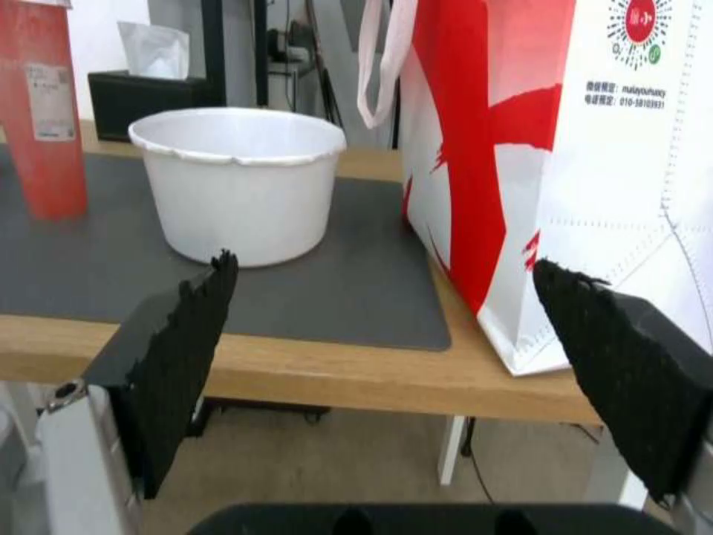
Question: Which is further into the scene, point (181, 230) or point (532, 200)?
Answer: Point (181, 230).

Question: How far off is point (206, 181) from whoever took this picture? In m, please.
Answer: About 0.321 m.

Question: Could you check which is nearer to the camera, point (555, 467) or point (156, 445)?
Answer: Point (156, 445).

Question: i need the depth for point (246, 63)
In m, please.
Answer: About 1.330 m.

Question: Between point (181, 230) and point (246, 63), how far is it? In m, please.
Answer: About 1.140 m.

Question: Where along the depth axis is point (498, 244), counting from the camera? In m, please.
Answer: About 0.261 m.

